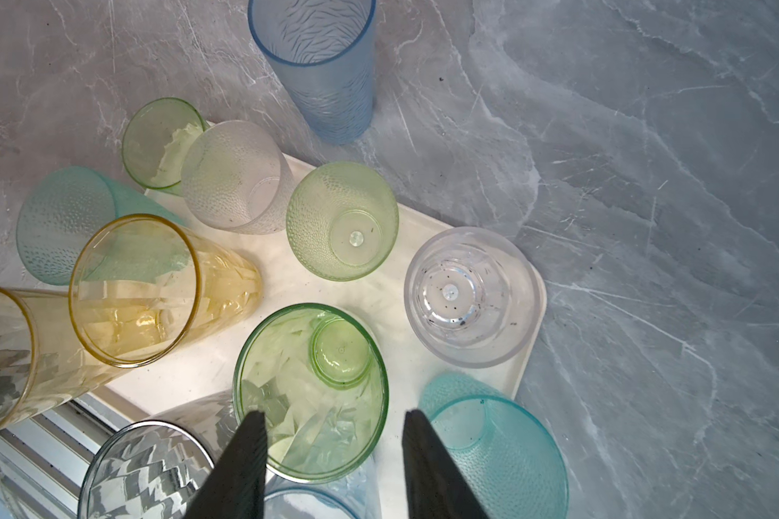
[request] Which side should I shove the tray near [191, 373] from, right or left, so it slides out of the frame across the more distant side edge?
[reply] Left.
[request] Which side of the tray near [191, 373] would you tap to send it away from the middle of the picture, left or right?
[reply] Right.
